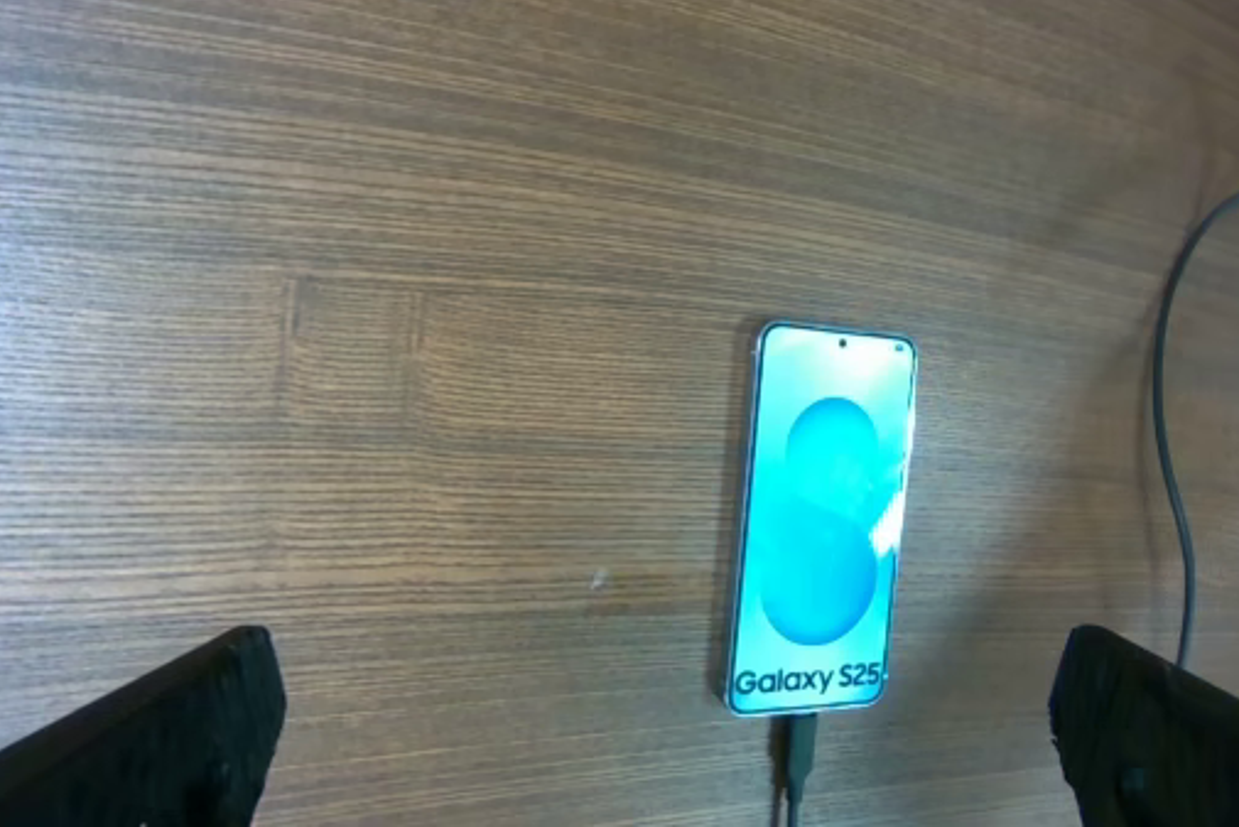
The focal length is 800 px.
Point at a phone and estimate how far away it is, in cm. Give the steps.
Position in the image: (823, 511)
Edge pixels: (805, 711), (840, 330)
Apparent size = √((840 − 805)² + (711 − 330)²) = 383 px
Physical size ≈ 14.5 cm
Distance from the camera = focal length × physical size ÷ apparent size = 800 × 14.5 ÷ 383 = 30.3 cm
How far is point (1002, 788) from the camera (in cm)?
35.5
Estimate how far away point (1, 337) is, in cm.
21.0
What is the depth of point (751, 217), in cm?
29.5
